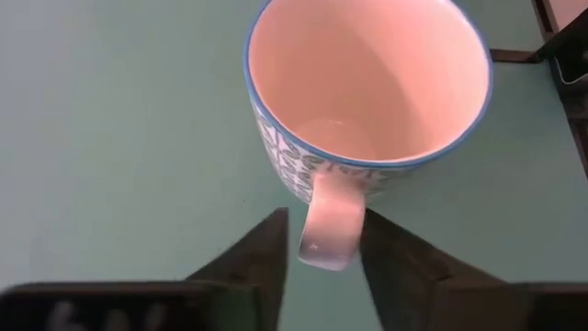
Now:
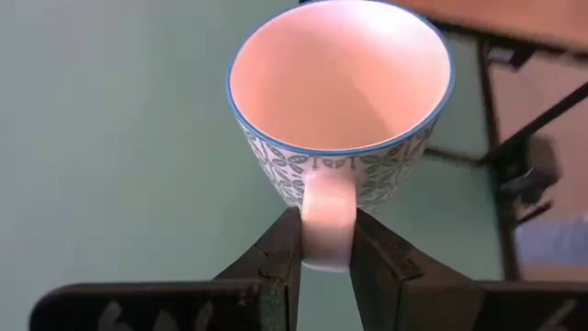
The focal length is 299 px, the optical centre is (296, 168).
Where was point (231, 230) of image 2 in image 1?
[234, 197]
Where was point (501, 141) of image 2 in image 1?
[559, 26]
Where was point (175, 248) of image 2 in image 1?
[165, 234]
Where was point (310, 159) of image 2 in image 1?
moved
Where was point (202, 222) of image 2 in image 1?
[193, 193]
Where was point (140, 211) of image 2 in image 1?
[108, 195]
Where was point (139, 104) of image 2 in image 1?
[79, 56]
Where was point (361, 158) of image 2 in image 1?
moved
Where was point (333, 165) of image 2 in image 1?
moved
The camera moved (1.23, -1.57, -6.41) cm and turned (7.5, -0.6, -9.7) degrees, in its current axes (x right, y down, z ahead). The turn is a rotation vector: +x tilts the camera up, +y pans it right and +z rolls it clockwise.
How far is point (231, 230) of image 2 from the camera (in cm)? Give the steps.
In image 1: (234, 197)
Lens distortion: small
Corrected for the turn = (234, 197) rotated by (-7.5, 0.6, 9.7) degrees = (229, 226)
Parallax in y = 226 - 230 = -4 px, too small to triangulate
Depth: about 24.5 cm
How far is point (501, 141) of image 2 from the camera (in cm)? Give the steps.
In image 1: (559, 26)
Lens distortion: small
Corrected for the turn = (559, 26) rotated by (-7.5, 0.6, 9.7) degrees = (570, 114)
Parallax in x = 570 - 501 = 69 px
Pixels from centre = 570 - 296 = 274 px
Depth = (focal length * move right - pixels from centre * move ahead) / parallax = (299 * 1.23 - 274 * (-6.41)) / 69 = (367.77 - (-1756.34)) / 69 = 2124.11 / 69 = 30.8 cm
